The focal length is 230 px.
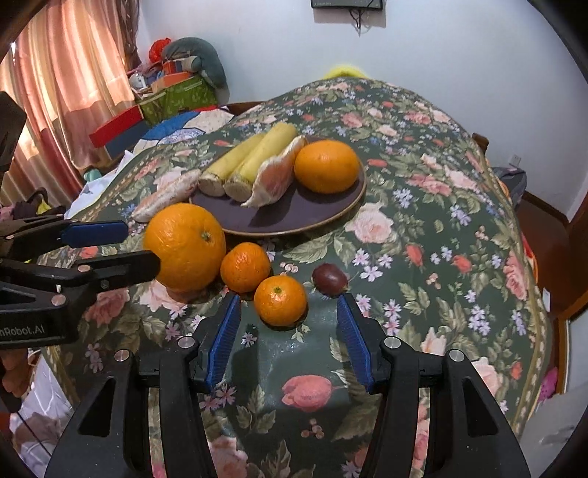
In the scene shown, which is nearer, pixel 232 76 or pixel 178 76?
pixel 178 76

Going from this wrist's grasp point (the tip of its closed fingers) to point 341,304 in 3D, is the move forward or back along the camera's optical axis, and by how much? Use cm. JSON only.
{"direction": "back", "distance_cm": 2.1}

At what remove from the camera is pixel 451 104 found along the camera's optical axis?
89.0cm

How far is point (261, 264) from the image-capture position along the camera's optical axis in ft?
0.500

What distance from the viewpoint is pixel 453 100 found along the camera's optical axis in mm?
864

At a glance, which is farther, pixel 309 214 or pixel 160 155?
pixel 160 155

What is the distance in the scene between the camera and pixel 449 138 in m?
0.342

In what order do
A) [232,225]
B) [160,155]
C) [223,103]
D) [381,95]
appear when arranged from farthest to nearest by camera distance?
[223,103] → [381,95] → [160,155] → [232,225]

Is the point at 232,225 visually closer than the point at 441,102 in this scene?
Yes

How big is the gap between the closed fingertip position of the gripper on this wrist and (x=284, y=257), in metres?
0.058

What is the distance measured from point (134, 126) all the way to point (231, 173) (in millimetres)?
1048

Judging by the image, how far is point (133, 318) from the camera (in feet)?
0.476

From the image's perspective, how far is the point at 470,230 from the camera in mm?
189

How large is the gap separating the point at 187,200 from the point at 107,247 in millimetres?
112

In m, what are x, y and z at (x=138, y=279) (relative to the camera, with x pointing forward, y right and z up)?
(0.105, -0.082, -0.020)

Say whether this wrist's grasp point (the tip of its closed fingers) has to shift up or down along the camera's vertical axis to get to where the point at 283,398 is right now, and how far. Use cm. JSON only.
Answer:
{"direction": "down", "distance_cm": 5.3}

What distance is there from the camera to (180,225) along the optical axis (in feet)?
0.452

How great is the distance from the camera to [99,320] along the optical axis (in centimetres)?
14.0

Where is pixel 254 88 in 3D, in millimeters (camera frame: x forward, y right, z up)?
(1343, -239, 1108)

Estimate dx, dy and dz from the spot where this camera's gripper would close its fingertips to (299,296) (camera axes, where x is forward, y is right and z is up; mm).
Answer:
(9, 6, 4)

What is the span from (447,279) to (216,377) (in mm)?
189

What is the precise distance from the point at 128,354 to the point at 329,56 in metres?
1.519

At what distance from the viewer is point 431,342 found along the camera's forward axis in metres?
0.128

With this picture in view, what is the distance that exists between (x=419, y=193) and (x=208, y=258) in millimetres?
219

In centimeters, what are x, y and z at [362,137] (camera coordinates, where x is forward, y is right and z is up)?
(33.4, 12.4, 17.6)

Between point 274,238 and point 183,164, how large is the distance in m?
0.203

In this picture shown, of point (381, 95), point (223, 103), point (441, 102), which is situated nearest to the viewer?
point (381, 95)
